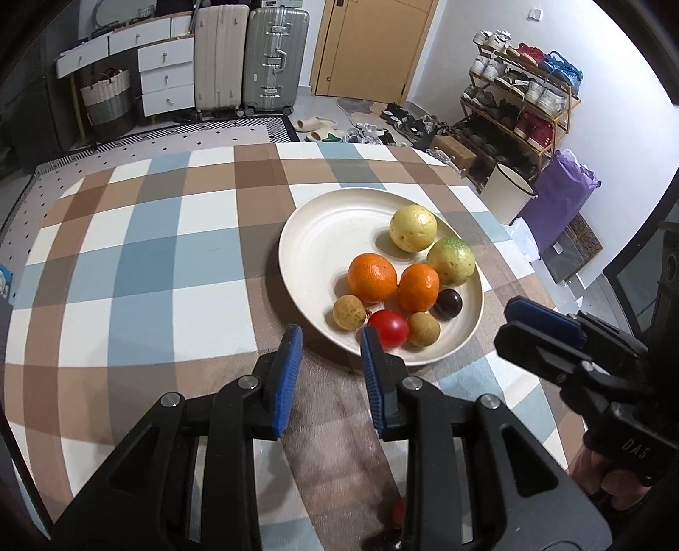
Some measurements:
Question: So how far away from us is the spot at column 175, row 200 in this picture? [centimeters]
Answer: 25.5

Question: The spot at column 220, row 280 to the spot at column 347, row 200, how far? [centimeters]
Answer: 15.5

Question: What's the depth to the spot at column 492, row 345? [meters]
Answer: 0.219

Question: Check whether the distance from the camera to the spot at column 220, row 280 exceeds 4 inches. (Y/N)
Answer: Y

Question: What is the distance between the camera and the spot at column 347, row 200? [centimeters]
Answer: 27.7

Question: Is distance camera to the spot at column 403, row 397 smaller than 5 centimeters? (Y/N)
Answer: N

